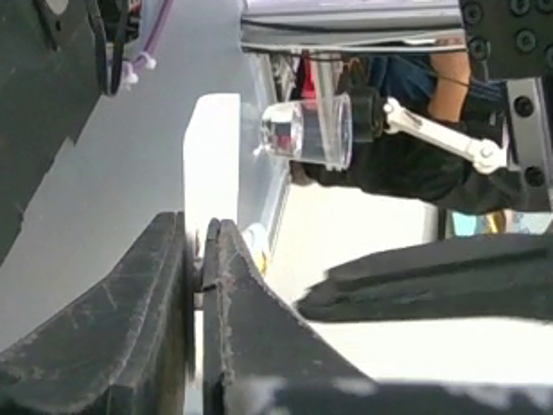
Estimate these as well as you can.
Question: Is the camera more than 800 mm away from point (x=43, y=87)?
Answer: no

Question: How far does the camera sit from point (x=343, y=146)? Answer in mm.
Answer: 926

Question: Depth reading at point (x=379, y=11)? Answer in mm.
Answer: 836

Question: What depth does the camera see point (x=112, y=229) at? Answer in mm.
Answer: 531

